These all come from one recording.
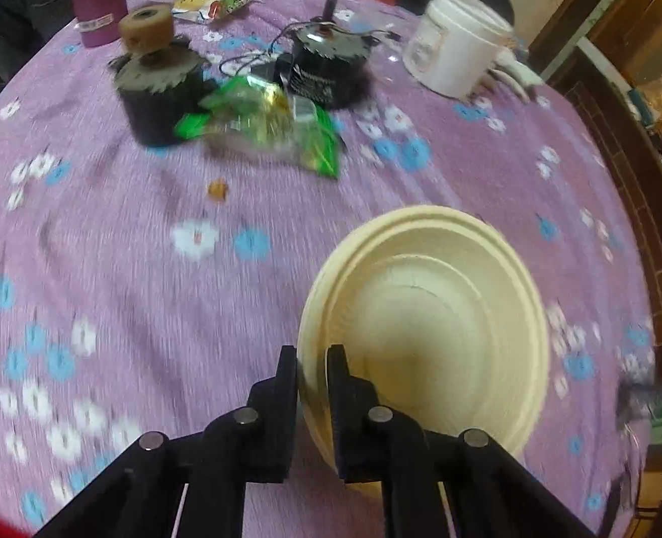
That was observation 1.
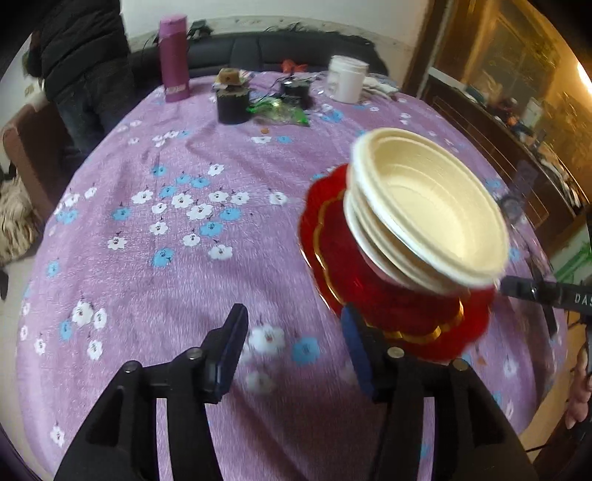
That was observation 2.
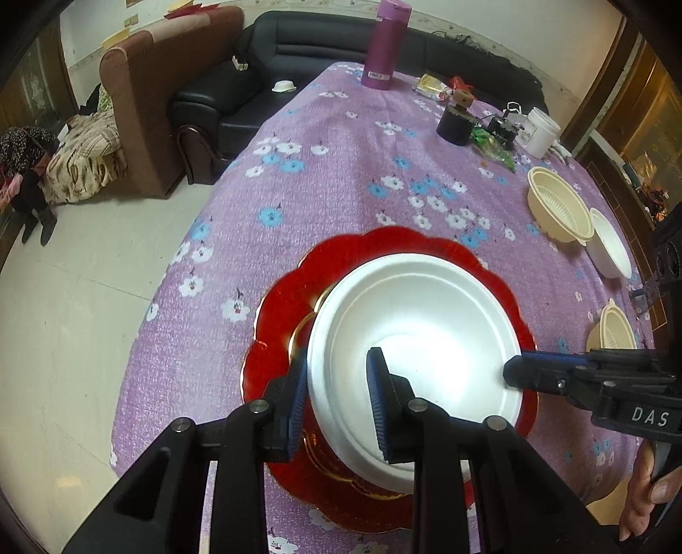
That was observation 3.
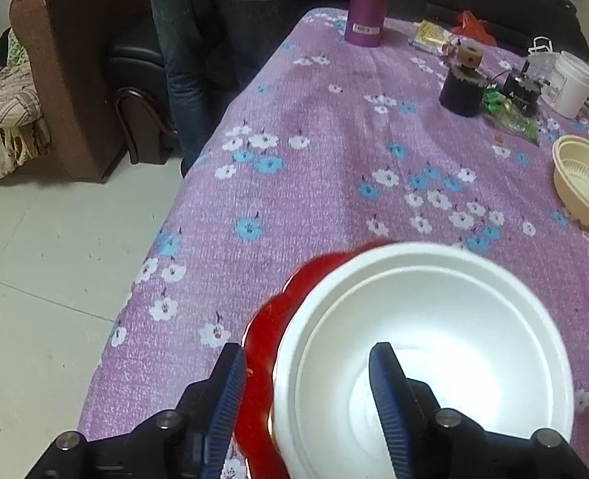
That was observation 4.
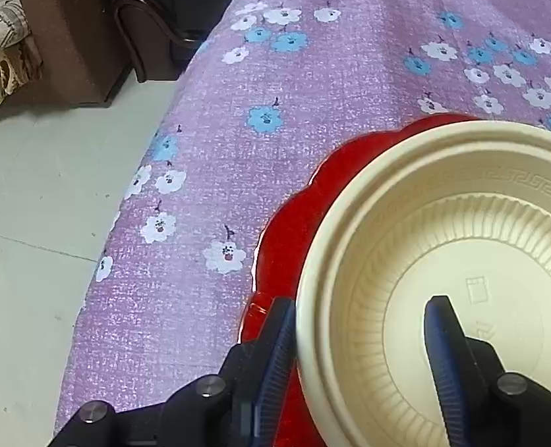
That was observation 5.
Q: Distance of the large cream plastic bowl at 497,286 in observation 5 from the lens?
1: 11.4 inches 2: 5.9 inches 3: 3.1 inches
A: 2
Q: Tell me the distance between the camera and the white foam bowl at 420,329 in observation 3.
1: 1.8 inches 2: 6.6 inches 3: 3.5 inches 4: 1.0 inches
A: 2
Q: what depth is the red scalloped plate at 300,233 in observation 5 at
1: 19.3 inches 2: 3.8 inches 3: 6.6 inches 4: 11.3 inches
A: 3
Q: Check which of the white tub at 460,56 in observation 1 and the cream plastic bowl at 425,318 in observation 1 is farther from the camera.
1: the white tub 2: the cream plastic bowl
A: 1
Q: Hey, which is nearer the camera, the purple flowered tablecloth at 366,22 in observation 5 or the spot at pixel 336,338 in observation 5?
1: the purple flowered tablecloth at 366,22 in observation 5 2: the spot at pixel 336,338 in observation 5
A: 2
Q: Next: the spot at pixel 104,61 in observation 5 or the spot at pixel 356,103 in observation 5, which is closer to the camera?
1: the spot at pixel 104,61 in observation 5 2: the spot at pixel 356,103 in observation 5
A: 2
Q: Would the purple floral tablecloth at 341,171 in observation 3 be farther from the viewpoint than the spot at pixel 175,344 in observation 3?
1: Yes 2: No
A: 1
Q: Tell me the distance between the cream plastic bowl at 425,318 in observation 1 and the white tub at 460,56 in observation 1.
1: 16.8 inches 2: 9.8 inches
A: 2
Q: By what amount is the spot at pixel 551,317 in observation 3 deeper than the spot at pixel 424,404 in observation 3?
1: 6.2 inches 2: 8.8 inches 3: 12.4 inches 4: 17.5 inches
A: 1
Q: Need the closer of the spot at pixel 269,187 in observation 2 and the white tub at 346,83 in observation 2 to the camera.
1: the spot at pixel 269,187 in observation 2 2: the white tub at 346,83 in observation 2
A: 1
